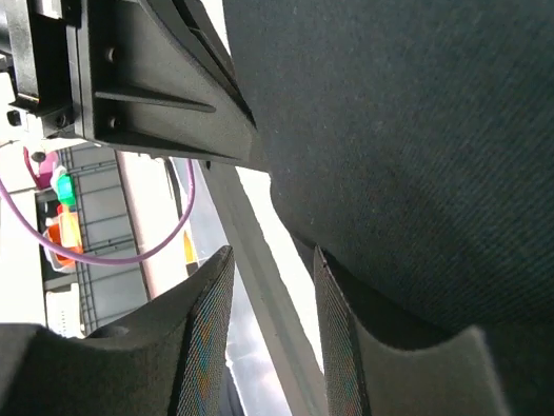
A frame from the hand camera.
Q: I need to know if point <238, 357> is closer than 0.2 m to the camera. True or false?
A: false
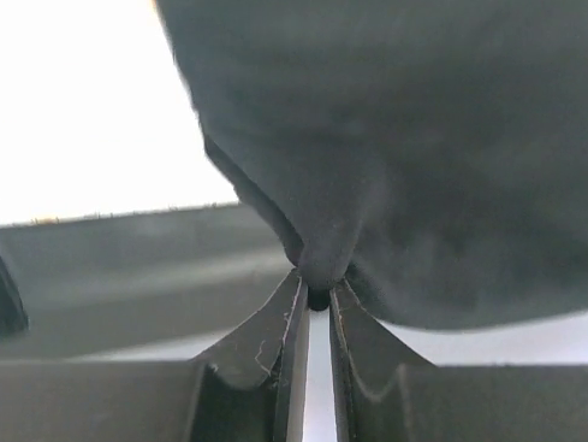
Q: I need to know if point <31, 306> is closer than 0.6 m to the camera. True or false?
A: true
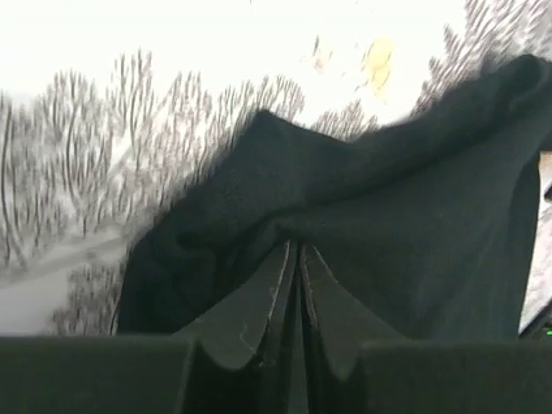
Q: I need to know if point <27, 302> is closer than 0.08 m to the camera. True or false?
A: false
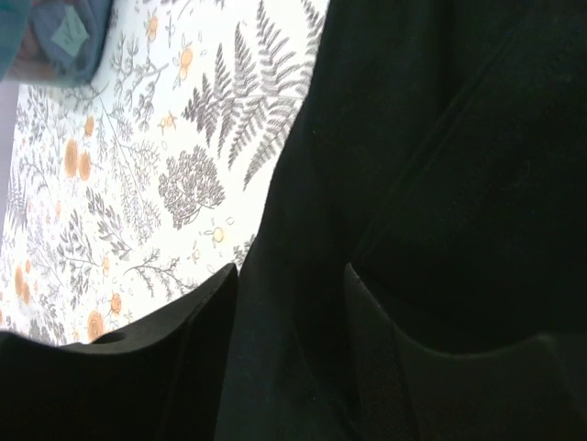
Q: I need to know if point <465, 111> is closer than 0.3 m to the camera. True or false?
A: true
